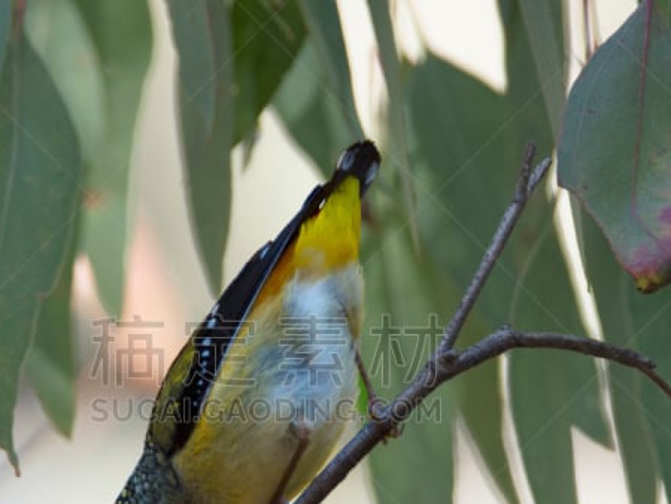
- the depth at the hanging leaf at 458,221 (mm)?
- 394 millimeters
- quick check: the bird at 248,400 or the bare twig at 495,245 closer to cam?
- the bare twig
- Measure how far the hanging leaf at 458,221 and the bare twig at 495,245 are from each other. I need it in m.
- 0.118 meters
